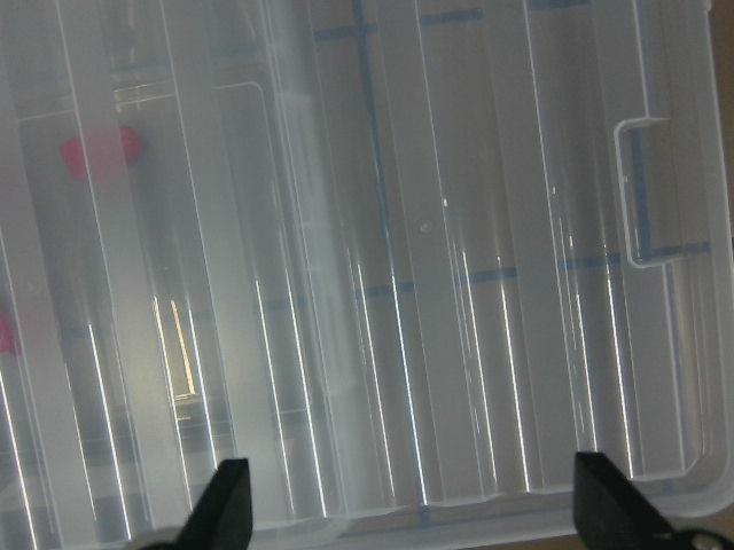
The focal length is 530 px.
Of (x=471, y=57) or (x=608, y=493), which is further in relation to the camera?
(x=471, y=57)

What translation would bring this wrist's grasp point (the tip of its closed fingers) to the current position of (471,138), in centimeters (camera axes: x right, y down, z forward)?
(8.3, -18.5, 32.8)

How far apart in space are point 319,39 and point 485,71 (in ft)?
0.505

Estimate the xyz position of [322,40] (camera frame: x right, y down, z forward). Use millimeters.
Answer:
(-41, -215, 483)

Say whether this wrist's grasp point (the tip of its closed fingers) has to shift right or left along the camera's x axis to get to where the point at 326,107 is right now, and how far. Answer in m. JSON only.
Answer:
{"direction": "left", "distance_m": 0.051}

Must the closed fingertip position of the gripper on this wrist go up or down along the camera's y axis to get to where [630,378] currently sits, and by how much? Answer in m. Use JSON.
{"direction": "down", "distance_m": 0.039}

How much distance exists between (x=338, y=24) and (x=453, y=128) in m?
0.140

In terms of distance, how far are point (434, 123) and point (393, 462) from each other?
32.0 centimetres

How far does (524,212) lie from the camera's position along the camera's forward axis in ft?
1.618

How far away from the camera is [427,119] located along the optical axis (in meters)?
0.488

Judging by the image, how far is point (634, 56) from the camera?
483 millimetres

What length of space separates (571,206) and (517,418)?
0.206 meters

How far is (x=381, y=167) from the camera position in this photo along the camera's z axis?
49.1 centimetres

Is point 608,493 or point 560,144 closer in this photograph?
point 608,493

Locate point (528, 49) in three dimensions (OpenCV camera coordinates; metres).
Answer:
(0.145, -0.207, 0.483)

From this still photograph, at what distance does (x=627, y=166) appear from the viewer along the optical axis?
490 mm

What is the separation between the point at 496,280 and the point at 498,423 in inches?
5.38

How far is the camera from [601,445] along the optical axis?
50.6 cm

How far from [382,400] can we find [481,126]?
0.888ft

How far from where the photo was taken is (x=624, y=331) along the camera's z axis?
500 millimetres

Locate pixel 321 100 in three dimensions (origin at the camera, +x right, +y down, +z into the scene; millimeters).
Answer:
(-43, -162, 487)

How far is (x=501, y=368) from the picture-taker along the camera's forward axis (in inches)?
19.79

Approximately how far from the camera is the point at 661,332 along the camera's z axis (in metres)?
0.500

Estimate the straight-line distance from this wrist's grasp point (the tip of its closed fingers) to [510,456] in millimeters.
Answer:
385
